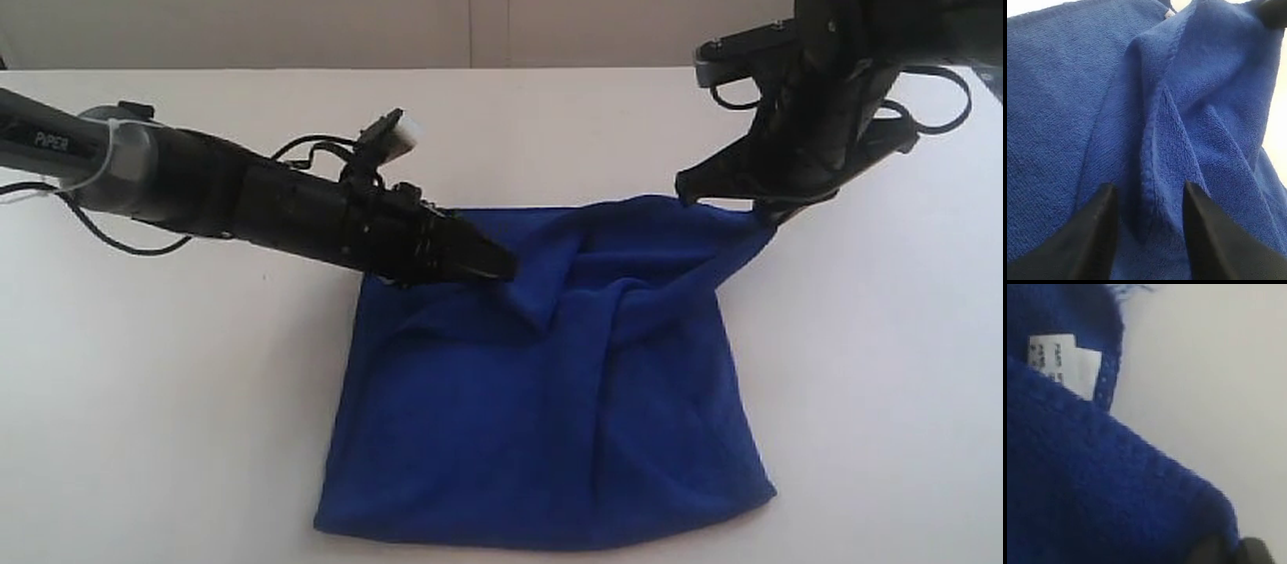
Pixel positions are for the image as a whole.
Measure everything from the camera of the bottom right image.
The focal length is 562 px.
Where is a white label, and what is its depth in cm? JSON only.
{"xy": [1066, 363], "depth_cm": 16.4}
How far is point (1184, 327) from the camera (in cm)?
17.7
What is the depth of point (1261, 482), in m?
0.181
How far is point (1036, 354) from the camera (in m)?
0.162
